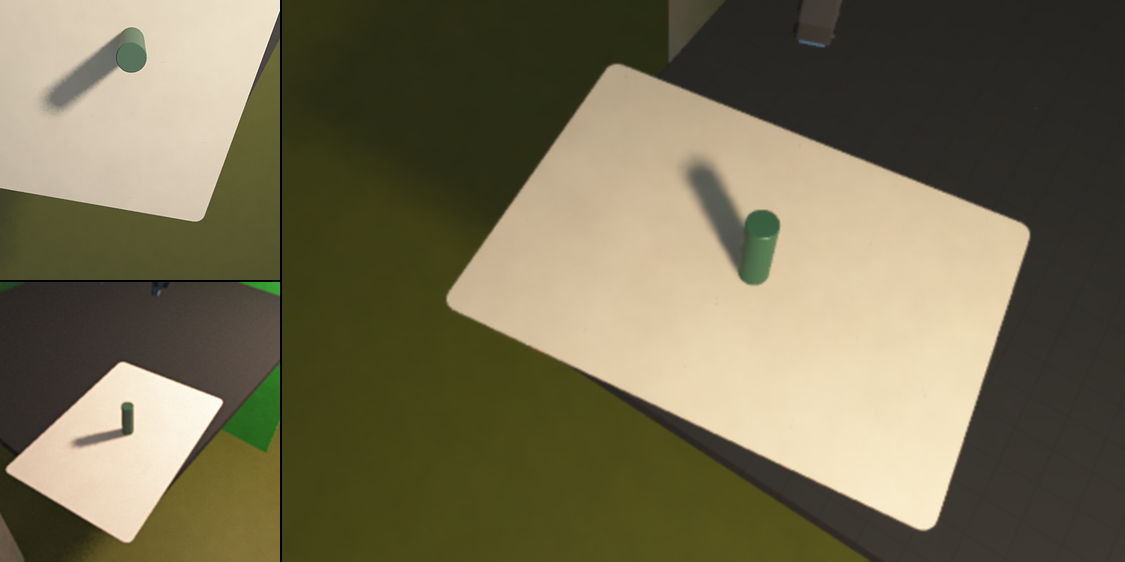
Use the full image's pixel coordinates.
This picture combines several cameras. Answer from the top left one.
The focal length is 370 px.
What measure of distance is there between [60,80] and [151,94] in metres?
0.112

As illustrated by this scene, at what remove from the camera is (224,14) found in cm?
41.4

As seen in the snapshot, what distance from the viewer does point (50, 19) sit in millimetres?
412

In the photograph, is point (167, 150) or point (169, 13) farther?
point (167, 150)

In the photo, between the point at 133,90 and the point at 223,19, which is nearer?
the point at 223,19

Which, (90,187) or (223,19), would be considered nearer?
(223,19)

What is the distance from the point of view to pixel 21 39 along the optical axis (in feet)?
1.381

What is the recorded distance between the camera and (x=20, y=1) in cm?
40.3

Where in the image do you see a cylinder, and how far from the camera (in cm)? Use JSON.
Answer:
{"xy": [131, 50], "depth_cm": 34.5}

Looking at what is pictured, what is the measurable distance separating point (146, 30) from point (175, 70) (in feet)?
0.192

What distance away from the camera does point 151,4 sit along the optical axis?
40.7 cm

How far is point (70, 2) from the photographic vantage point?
1.326 feet

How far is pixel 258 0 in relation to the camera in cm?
40.8

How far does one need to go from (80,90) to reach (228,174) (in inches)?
43.93

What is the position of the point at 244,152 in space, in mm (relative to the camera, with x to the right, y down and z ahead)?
(398, 48, 1420)

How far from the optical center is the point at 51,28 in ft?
1.365

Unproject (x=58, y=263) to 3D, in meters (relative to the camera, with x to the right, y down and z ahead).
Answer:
(-0.374, 0.566, 1.659)

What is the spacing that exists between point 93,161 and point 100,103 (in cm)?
8.4
